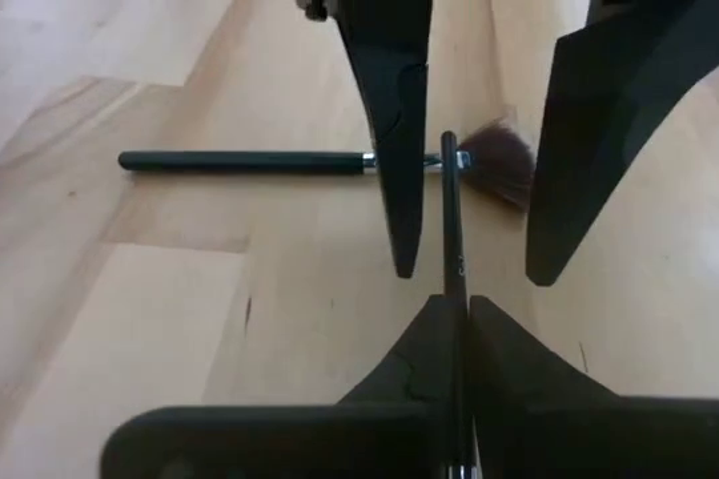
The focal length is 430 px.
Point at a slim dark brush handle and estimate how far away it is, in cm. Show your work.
Pixel: (207, 161)
Edges: (119, 162), (364, 163)
Size in pixels = √((364 - 119)² + (163 - 162)²) = 245 px
Actual size ≈ 8.4 cm
Distance = focal length × actual size / size in pixels = 430 × 8.4 / 245 = 14.7 cm
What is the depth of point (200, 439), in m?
0.035
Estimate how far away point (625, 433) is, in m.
0.038
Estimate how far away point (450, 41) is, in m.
0.218
